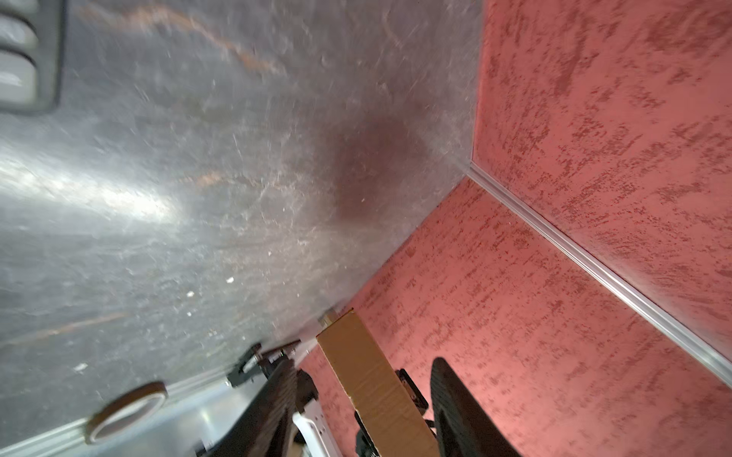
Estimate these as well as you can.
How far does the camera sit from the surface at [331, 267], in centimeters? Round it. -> 58 centimeters.
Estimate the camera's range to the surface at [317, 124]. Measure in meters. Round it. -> 0.27 meters.
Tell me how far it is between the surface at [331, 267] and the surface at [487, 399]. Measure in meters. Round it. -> 0.65 meters.
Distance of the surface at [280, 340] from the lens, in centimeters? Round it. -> 68 centimeters.
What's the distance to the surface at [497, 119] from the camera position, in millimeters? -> 557 millimeters.
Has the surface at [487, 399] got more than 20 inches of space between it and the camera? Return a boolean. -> True
